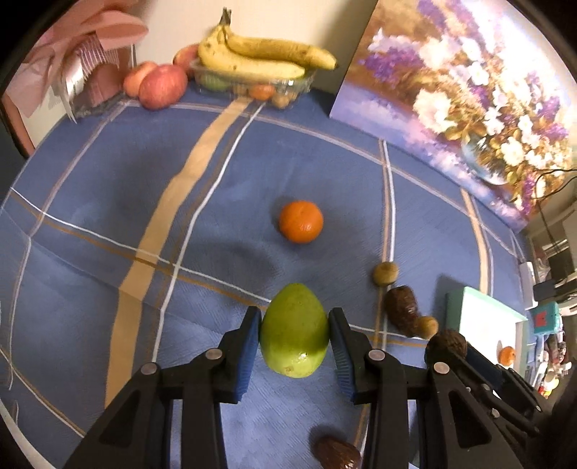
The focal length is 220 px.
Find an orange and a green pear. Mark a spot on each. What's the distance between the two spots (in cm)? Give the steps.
Orange: pixel (301, 221), depth ≈ 18.4 cm
Green pear: pixel (294, 330), depth ≈ 10.5 cm
Gap in the image plane ≈ 6.5 cm
Depth gap = 18.4 - 10.5 = 7.9 cm
Straight-line distance = sqrt(gap in the image plane^2 + depth gap^2) = sqrt(6.5^2 + 7.9^2) = 10.2 cm
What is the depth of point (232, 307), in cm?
17.1
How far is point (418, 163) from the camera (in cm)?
31.3
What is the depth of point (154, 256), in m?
0.168
